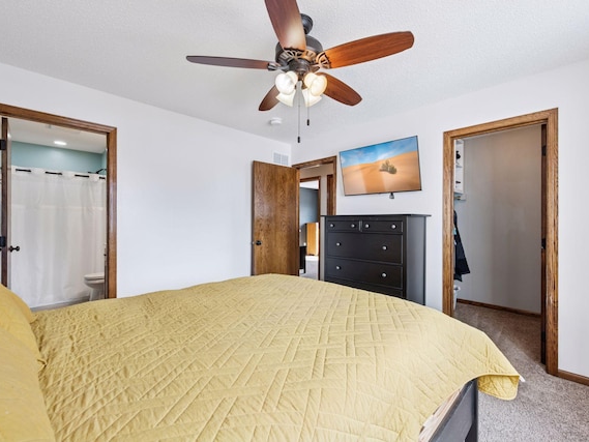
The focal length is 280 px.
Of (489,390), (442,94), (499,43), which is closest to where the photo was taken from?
(489,390)

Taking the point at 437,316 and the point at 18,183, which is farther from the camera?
the point at 18,183

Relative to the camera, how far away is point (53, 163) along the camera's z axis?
469 centimetres

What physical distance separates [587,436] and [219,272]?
11.2ft

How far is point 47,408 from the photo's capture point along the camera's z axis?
26.2 inches

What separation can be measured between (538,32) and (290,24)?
66.6 inches

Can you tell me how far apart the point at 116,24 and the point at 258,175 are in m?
2.25

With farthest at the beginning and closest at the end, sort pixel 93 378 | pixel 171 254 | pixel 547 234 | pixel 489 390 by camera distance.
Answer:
pixel 171 254 > pixel 547 234 > pixel 489 390 > pixel 93 378

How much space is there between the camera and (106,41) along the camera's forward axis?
6.51 ft

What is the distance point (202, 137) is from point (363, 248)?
2.38 meters

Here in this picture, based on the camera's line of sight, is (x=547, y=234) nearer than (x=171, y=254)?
Yes

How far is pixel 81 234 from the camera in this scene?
4.35 m

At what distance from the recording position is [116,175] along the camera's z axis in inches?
112

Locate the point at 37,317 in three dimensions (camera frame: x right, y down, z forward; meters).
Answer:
(-1.17, 0.44, 1.29)

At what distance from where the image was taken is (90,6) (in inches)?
65.6

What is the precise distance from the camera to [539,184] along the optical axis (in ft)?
11.1

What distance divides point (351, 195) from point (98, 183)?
3.98 meters

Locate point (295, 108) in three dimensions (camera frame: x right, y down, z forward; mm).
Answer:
(18, -1239, 3022)

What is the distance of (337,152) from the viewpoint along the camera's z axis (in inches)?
148

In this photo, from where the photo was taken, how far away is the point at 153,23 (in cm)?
180

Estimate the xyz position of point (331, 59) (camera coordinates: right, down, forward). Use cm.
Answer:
(22, -95, 162)

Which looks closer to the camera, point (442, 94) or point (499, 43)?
point (499, 43)

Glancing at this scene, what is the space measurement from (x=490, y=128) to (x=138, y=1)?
2884 millimetres
